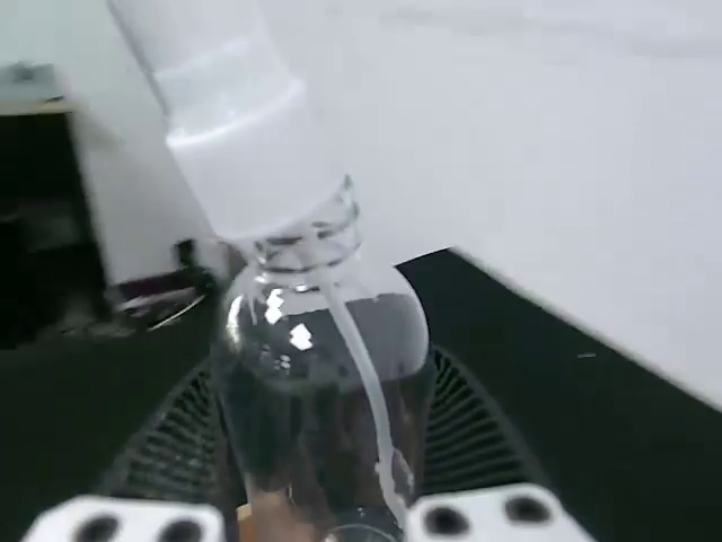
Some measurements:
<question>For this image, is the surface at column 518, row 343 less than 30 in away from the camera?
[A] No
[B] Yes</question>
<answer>[B] Yes</answer>
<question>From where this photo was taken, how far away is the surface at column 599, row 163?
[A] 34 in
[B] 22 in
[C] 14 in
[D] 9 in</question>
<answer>[C] 14 in</answer>
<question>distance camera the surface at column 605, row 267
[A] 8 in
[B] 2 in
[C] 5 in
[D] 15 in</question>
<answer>[D] 15 in</answer>
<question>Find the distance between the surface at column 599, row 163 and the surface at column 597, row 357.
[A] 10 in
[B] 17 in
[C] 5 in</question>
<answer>[C] 5 in</answer>
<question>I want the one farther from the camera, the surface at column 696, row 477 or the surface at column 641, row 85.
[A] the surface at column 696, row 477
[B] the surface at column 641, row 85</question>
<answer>[B] the surface at column 641, row 85</answer>
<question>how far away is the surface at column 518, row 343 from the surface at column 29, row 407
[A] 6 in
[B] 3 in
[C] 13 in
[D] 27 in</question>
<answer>[C] 13 in</answer>
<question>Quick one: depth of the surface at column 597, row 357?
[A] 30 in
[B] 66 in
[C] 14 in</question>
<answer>[C] 14 in</answer>
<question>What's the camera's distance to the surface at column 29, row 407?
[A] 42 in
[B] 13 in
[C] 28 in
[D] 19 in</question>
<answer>[B] 13 in</answer>
